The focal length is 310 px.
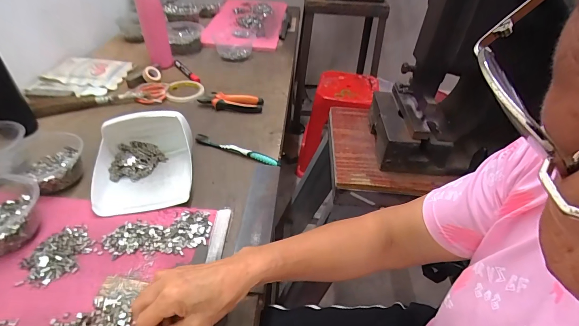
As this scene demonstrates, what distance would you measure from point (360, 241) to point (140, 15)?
826mm

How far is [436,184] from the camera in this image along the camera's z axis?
25.03 inches

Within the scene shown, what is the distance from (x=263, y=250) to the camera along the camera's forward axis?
36.6cm

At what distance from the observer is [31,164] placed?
536 millimetres

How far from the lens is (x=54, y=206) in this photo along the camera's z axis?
1.580 feet

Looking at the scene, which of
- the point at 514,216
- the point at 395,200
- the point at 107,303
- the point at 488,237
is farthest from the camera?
the point at 395,200

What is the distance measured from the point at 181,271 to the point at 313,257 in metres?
0.15

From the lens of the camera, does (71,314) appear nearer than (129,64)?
Yes

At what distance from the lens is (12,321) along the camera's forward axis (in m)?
0.35

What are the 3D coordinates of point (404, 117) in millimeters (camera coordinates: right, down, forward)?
(245, -97, 665)

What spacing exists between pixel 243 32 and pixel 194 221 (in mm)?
831

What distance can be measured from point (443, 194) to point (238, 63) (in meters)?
0.76

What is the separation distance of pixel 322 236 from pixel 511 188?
0.21 m

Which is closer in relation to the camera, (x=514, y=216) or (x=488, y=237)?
(x=514, y=216)

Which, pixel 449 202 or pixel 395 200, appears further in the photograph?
pixel 395 200

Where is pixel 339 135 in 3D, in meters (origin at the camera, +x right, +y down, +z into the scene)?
(0.118, -0.065, 0.738)

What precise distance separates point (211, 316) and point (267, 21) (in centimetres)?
117.8

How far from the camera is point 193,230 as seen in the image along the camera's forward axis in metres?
0.46

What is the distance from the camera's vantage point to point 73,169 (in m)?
0.51

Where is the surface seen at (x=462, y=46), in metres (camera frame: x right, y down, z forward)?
(0.283, -0.191, 0.508)

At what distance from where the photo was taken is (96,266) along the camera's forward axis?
410 millimetres

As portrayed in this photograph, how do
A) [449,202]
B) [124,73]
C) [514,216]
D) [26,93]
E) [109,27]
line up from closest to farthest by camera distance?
[514,216], [449,202], [26,93], [124,73], [109,27]

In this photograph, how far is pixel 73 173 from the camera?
20.17 inches
